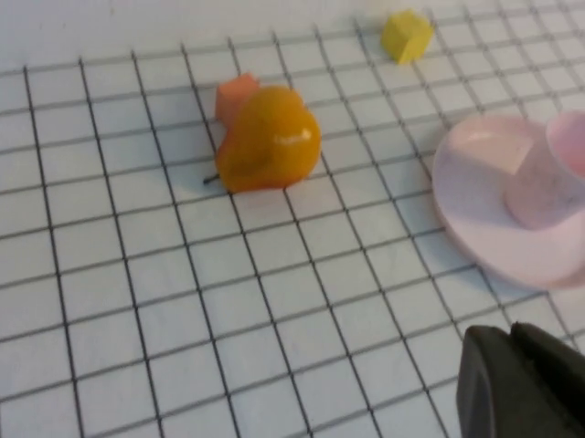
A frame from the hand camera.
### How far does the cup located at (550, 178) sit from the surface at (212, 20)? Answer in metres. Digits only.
0.347

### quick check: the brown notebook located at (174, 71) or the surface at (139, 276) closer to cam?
no brown notebook in view

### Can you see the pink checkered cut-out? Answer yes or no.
no

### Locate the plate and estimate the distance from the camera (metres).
(475, 195), 0.542 m

